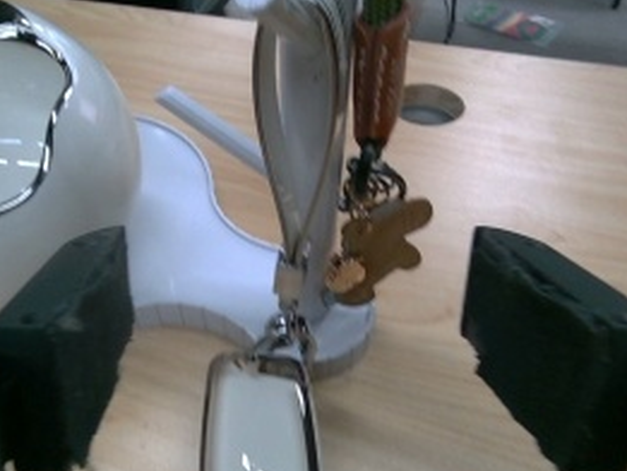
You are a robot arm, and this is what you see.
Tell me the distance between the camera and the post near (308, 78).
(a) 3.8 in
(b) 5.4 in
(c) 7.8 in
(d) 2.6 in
b
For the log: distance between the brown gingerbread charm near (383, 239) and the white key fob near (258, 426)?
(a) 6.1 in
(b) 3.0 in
b
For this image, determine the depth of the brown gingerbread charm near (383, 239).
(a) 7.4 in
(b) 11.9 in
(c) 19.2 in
a
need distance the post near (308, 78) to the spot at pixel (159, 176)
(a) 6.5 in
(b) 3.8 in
a
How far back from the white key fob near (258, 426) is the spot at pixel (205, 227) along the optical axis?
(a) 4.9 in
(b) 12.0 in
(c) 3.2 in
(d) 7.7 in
c
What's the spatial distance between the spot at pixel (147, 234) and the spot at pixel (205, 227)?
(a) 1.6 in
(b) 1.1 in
b
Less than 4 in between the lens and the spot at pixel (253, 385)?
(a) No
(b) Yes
a
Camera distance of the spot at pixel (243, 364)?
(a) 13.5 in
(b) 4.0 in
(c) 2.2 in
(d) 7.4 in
d
